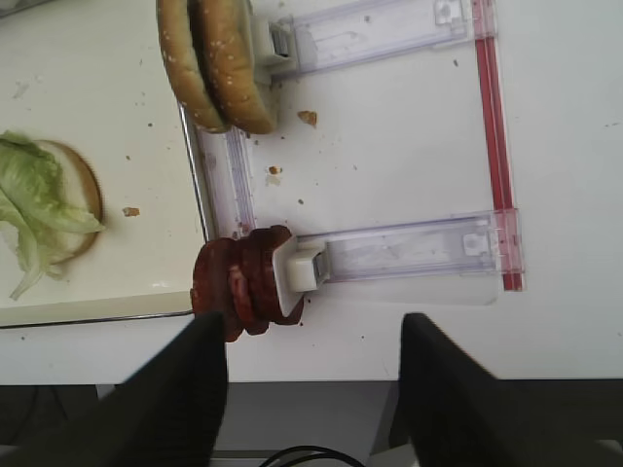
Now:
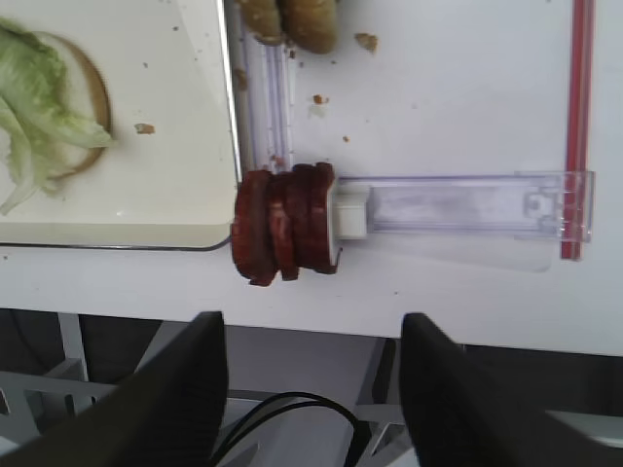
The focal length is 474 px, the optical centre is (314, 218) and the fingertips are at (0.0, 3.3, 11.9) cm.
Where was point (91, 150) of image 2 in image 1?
[86, 235]
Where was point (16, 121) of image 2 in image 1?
[21, 217]
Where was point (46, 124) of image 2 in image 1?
[46, 217]
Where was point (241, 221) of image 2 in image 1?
[199, 285]
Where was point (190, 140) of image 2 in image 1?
[169, 217]
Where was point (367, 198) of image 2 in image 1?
[319, 253]
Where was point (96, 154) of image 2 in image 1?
[91, 238]
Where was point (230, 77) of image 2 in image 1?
[193, 160]
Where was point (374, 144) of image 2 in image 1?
[325, 203]
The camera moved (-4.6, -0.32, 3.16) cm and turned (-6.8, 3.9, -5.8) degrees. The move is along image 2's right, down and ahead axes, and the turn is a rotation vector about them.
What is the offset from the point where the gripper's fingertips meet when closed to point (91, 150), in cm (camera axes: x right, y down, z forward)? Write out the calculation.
Match in image 1: (86, 235)
Lens distortion: small
Without the rotation = (86, 235) rotated by (6.8, -3.9, 5.8) degrees = (46, 152)
Shift in x = 46 - 91 = -45 px
Pixels from centre = 46 - 314 = -268 px
Depth = (focal length * move right - pixels from centre * move ahead) / shift = (474 * (-4.6) - (-268) * 3.16) / (-45) = (-2180.4 - (-846.88)) / (-45) = -1333.52 / (-45) = 29.6 cm
Right of the camera = (x - centre x) * depth / focal length = (91 - 314) * 29.6 / 474 = -13.9 cm
Down from the camera = (y - centre y) * depth / focal length = (150 - 218) * 29.6 / 474 = -4.2 cm
Offset = (right, down, depth) - fingertips = (-13.9, -4.2, 29.6) - (0.0, 3.3, 11.9) = (-13.9, -7.5, 17.7) cm
Between the fingers? no
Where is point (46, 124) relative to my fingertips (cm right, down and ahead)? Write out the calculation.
Match in image 1: (46, 217)
Lens distortion: small
Without the rotation = (46, 217) rotated by (6.8, -3.9, 5.8) degrees = (3, 129)
Shift in x = 3 - 46 = -43 px
Pixels from centre = 3 - 314 = -311 px
Depth = (focal length * move right - pixels from centre * move ahead) / shift = (474 * (-4.6) - (-311) * 3.16) / (-43) = (-2180.4 - (-982.76)) / (-43) = -1197.64 / (-43) = 27.9 cm
Right of the camera ~ -15.6 cm
Down from the camera ~ -5.5 cm
Offset = (right, down, depth) - fingertips = (-15.6, -5.5, 27.9) - (0.0, 3.3, 11.9) = (-15.6, -8.8, 16.0) cm
Between the fingers? no
